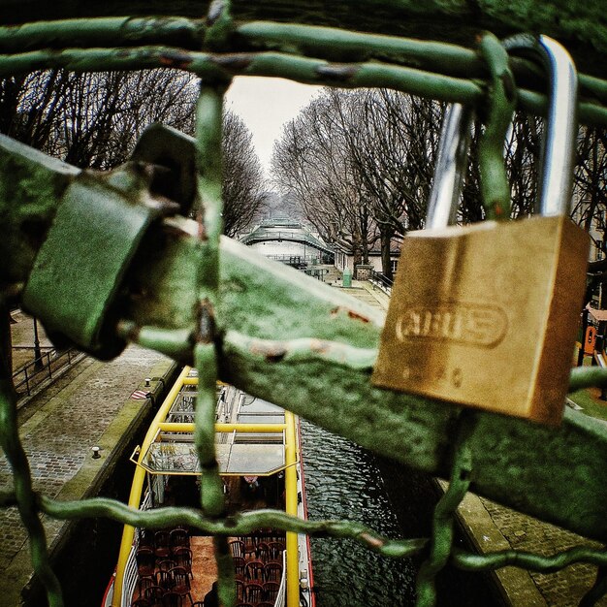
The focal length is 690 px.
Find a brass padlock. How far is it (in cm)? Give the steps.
Location: (492, 287)
Edge pixels: (460, 403), (559, 46)
Apparent size = sqrt((559 - 460)^2 + (403 - 46)^2) = 370 px
Actual size ≈ 7.2 cm
Distance = focal length * actual size / apparent size = 690 * 7.2 / 370 = 13.4 cm
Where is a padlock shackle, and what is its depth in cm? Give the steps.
Location: (555, 121)
Edge pixels: (547, 36), (562, 214)
Apparent size = sqrt((562 - 547)^2 + (214 - 36)^2) = 179 px
Actual size ≈ 3.6 cm
Distance = focal length * actual size / apparent size = 690 * 3.6 / 179 = 13.9 cm
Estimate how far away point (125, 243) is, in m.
0.143
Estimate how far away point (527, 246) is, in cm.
13.3
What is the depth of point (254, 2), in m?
0.143
